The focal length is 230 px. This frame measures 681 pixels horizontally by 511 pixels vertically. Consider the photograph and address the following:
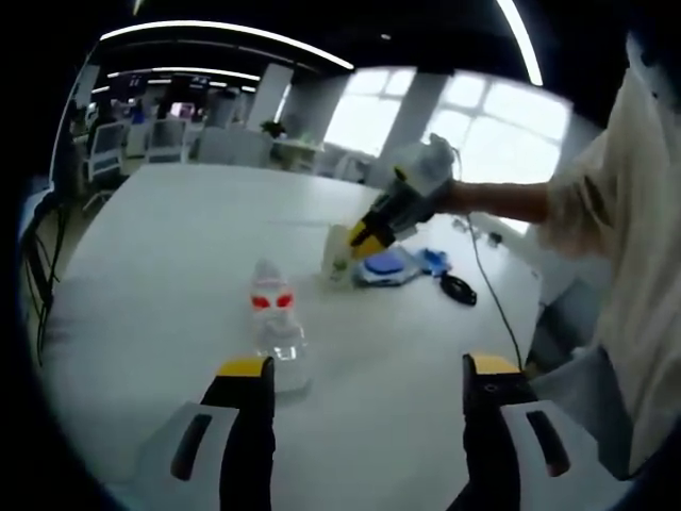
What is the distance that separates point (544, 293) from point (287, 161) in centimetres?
412.5

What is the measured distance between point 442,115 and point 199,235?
10.326 feet

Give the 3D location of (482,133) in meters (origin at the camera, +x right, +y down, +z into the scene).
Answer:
(1.439, -1.544, 2.103)

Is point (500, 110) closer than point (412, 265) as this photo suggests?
No

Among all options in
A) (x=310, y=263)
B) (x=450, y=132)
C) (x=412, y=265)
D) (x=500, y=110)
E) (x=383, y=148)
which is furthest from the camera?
(x=383, y=148)

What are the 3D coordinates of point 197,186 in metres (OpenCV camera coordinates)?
(-0.485, -0.223, 0.508)

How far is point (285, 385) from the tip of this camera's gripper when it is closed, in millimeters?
123

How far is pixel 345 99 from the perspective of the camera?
143.37 inches

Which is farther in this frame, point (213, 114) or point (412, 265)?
point (213, 114)

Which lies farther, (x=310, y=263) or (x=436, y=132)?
(x=436, y=132)

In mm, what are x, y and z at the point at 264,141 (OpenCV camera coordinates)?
(-593, -737, 1135)

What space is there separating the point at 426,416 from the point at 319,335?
0.539ft

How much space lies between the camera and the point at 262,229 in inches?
17.35

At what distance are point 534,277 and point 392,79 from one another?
12.000 ft

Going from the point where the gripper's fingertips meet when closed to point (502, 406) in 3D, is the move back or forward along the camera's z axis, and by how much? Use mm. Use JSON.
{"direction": "back", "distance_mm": 66}

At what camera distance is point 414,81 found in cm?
259.2

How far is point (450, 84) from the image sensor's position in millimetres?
2225

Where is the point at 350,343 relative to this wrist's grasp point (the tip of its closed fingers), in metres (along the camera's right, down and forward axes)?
(-0.012, 0.052, 0.152)

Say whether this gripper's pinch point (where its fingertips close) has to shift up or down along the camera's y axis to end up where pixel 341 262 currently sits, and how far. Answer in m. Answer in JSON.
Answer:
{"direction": "up", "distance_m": 0.051}

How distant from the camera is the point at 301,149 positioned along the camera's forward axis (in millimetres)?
3112

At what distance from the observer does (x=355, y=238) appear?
0.336m

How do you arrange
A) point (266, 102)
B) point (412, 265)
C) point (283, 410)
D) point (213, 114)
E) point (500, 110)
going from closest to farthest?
point (283, 410), point (412, 265), point (213, 114), point (500, 110), point (266, 102)

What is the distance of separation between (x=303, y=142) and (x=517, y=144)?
3080 millimetres

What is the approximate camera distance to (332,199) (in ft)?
2.688

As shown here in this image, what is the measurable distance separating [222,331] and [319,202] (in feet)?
1.936

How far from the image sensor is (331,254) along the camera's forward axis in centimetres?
34.2

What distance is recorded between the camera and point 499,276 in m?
0.810
